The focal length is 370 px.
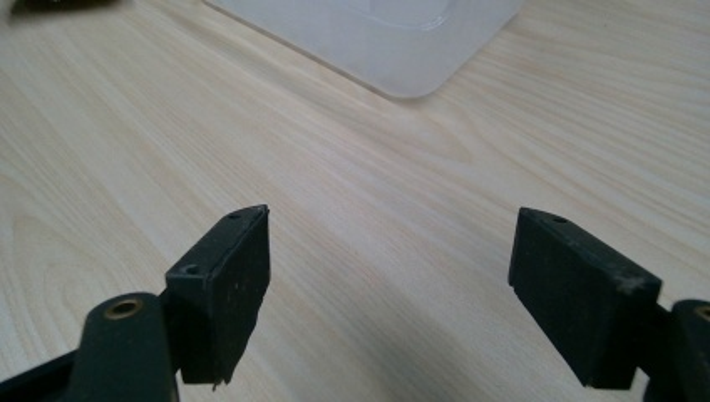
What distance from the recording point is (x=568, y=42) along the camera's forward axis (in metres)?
0.227

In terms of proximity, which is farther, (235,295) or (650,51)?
(650,51)

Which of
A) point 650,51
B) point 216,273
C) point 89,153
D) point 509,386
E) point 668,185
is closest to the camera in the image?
point 216,273

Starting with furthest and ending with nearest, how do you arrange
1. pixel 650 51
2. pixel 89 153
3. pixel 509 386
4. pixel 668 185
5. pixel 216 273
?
pixel 650 51
pixel 89 153
pixel 668 185
pixel 509 386
pixel 216 273

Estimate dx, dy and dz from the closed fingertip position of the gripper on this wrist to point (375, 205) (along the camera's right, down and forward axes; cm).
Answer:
(0.1, -0.4, 5.7)

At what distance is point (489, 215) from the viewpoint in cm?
16.4

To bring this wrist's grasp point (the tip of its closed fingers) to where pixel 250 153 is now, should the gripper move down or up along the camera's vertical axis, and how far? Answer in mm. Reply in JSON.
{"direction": "up", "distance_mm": 31}

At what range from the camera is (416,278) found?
5.89 inches

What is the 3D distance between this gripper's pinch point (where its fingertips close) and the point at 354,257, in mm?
48

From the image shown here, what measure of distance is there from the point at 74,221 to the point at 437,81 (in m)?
0.194

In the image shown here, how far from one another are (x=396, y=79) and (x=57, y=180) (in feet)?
0.601

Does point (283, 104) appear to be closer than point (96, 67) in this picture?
Yes

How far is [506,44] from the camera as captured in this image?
23.0cm

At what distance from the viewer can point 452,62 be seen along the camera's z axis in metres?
0.194

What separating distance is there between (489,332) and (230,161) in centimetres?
14.4

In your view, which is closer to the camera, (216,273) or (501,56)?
(216,273)

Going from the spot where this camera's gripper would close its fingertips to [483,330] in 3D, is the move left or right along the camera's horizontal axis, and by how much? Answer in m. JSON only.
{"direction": "right", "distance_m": 0.040}

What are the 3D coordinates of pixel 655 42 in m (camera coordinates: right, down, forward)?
(0.185, -0.097, 0.223)

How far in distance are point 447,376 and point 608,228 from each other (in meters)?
0.097

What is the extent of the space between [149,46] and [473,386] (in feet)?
0.910

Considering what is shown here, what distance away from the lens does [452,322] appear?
14.0cm

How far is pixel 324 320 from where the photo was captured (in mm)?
142

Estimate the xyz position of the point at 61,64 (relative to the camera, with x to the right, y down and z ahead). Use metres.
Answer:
(-0.197, -0.091, 0.243)

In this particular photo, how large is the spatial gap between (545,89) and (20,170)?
0.955 ft

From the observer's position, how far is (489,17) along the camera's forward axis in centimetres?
20.9

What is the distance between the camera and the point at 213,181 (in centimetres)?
18.1

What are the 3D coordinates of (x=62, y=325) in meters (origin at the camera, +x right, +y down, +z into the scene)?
(-0.118, 0.051, 0.146)
